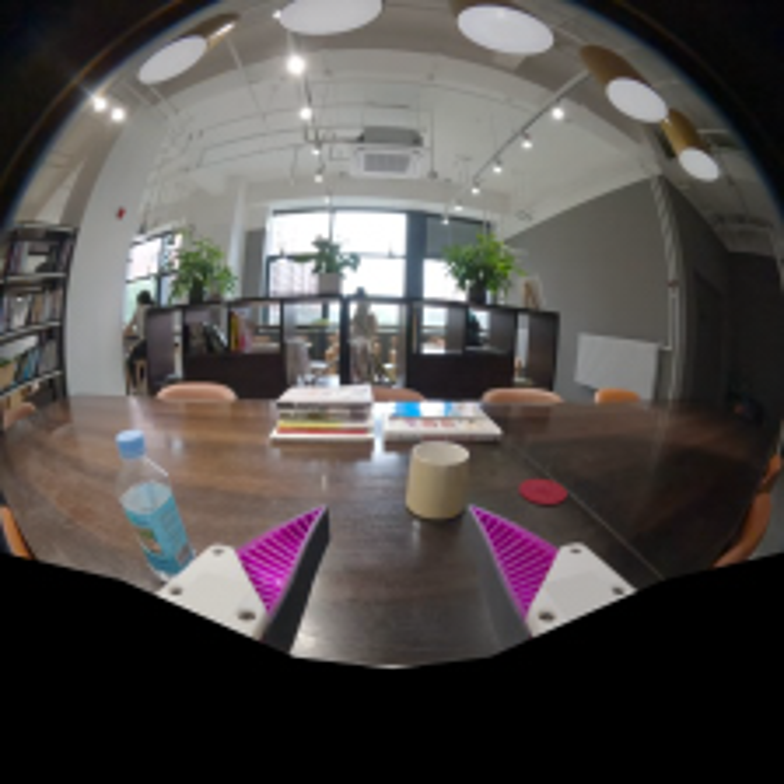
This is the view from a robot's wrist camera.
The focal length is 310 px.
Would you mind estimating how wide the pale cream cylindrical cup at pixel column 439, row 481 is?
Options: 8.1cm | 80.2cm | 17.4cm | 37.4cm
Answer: 8.1cm
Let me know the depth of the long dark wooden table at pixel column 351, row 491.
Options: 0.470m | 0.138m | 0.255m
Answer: 0.470m
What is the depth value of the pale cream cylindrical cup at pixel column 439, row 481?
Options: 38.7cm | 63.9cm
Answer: 38.7cm
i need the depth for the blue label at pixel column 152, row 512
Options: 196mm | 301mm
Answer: 196mm
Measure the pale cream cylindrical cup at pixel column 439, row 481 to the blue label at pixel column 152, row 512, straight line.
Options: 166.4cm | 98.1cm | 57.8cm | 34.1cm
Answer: 34.1cm
